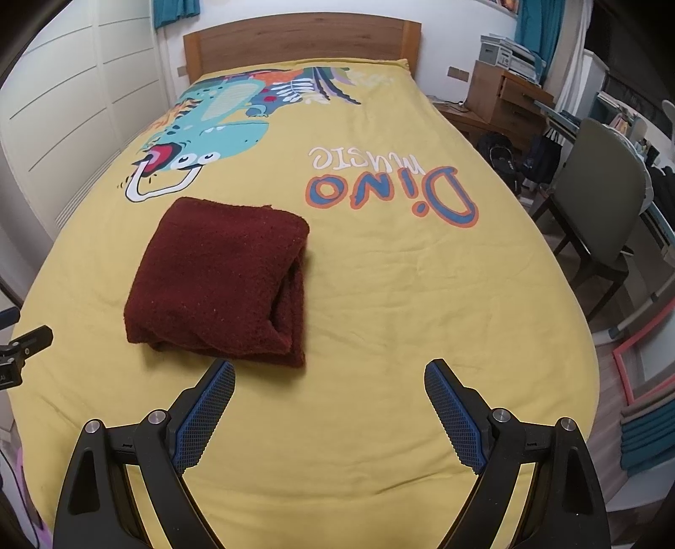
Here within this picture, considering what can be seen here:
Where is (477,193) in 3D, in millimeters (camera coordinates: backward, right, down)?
(-503, 333, -220)

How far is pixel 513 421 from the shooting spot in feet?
0.210

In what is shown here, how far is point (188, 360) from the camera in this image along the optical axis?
0.287 metres

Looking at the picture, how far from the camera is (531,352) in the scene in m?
0.292

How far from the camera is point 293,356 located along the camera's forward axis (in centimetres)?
28.4

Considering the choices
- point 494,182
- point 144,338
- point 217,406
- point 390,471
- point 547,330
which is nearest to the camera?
point 217,406

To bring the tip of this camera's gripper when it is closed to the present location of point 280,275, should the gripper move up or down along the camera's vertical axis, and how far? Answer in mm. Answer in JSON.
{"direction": "up", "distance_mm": 50}

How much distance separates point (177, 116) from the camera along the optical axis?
817mm

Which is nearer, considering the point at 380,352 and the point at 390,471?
the point at 390,471

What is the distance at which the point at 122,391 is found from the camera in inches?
9.92

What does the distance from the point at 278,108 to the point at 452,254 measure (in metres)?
0.852

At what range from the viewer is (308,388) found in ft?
0.909

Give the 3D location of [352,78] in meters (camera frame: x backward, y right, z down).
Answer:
(-0.990, 0.095, -1.053)

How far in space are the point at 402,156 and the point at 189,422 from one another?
2.194 ft

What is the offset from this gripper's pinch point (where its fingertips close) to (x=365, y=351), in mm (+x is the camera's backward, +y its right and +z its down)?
(-172, 38, 37)

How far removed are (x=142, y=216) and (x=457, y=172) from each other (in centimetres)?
74.9

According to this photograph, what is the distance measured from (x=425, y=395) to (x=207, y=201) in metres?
0.397

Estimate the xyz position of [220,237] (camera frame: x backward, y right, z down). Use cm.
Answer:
(-30.0, -14.1, -6.5)

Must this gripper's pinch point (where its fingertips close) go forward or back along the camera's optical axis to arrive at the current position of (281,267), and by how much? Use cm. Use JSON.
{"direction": "forward", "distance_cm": 14.9}

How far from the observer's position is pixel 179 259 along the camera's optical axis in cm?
27.8

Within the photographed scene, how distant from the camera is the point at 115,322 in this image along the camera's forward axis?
307 millimetres

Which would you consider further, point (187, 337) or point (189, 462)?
point (187, 337)

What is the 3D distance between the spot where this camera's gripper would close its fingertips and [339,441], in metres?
0.170

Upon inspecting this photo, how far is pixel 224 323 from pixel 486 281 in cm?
37.3

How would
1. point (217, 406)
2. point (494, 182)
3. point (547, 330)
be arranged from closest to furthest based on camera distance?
point (217, 406)
point (547, 330)
point (494, 182)

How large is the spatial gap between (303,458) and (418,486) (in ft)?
0.427

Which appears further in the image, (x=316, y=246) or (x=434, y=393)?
(x=316, y=246)
